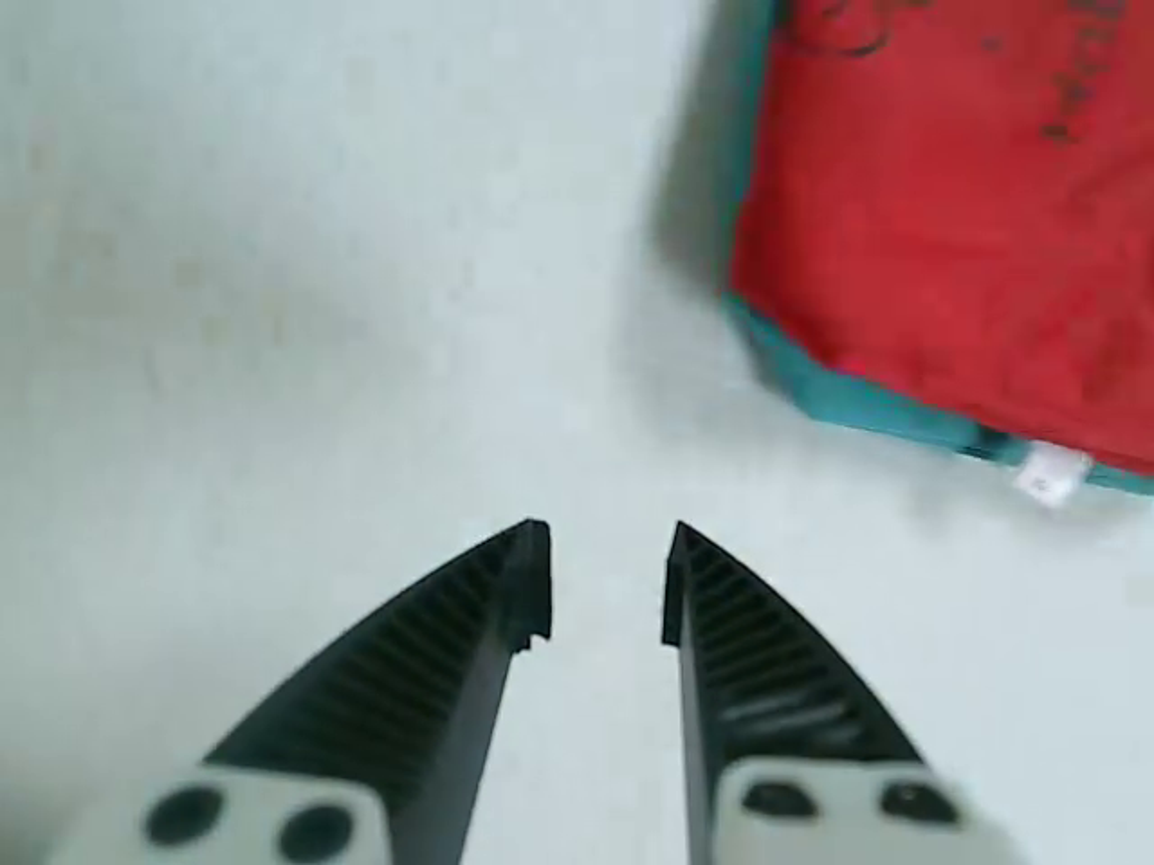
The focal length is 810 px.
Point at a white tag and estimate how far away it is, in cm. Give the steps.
Position in the image: (1052, 473)
Edges: (1023, 459), (1078, 487)
Size in the image = sqrt((1078 - 1023)^2 + (487 - 459)^2) = 62 px
True size: about 1.9 cm
Depth = focal length * true size / size in the image = 810 * 1.9 / 62 = 24.8 cm
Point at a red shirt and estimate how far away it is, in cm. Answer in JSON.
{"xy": [954, 199], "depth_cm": 20.7}
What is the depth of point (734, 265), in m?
0.22
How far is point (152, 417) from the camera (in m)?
0.21
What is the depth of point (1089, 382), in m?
0.21
